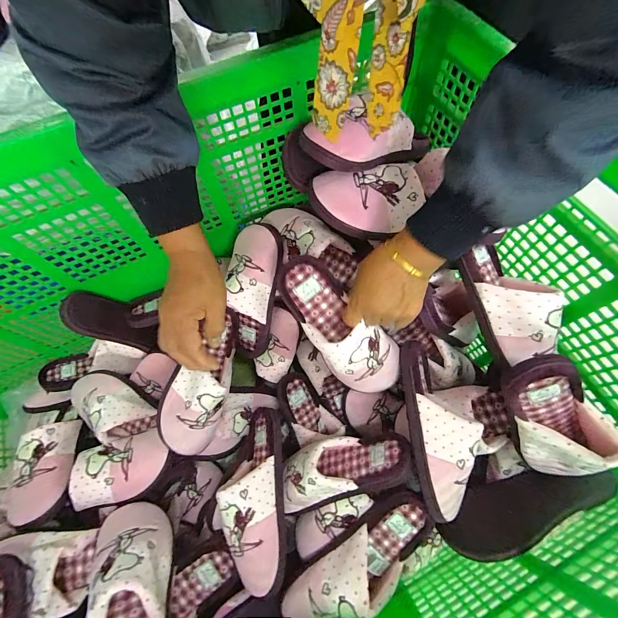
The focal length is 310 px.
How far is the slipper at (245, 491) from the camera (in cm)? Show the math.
Edge pixels: (258, 409), (258, 597)
True size across the view ≈ 28.9 cm
Apparent size = 597 - 409 = 188 px
Distance from the camera = focal length · true size / apparent size = 310 · 28.9 / 188 = 47.7 cm
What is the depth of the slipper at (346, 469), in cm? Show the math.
Edge pixels: (283, 484), (410, 453)
True size across the view ≈ 19.5 cm
Apparent size = √((410 - 283)² + (484 - 453)²) = 131 px
Distance from the camera = focal length · true size / apparent size = 310 · 19.5 / 131 = 46.1 cm
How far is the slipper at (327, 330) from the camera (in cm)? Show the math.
Edge pixels: (284, 265), (394, 385)
True size across the view ≈ 23.0 cm
Apparent size = √((394 - 284)² + (385 - 265)²) = 163 px
Distance from the camera = focal length · true size / apparent size = 310 · 23.0 / 163 = 43.7 cm
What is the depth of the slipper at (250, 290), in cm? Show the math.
Edge pixels: (263, 224), (241, 352)
True size across the view ≈ 22.6 cm
Apparent size = √((263 - 241)² + (352 - 224)²) = 130 px
Distance from the camera = focal length · true size / apparent size = 310 · 22.6 / 130 = 53.9 cm
